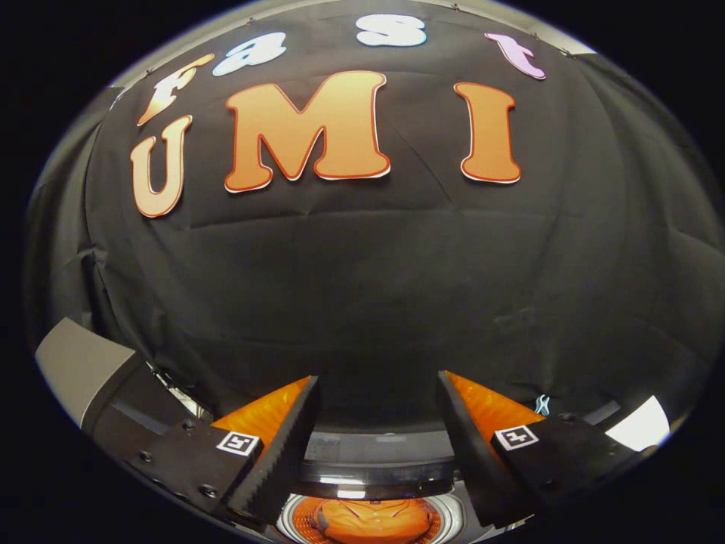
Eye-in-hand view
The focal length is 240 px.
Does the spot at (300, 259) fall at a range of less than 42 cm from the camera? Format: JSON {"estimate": false}
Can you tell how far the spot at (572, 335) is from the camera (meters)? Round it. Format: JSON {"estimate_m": 0.62}
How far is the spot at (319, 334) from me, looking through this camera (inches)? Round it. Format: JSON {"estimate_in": 24}
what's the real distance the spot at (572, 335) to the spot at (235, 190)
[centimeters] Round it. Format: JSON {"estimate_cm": 120}
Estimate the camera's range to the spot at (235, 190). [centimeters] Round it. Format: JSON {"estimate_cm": 48}
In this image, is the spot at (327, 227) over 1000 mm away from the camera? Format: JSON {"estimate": false}
